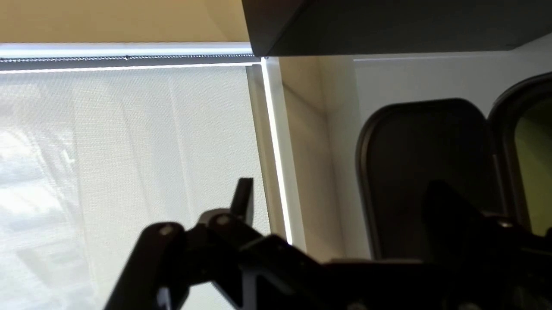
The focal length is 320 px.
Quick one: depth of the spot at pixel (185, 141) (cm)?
It's about 71 cm away.

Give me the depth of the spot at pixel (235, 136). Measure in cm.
Looks like 75 cm.

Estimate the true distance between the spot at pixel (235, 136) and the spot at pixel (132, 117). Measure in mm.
Straight line: 224 mm.

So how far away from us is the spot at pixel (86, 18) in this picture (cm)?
57 cm.

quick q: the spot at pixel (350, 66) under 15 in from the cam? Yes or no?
No

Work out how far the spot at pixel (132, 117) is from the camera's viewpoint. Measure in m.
Around 0.67 m.

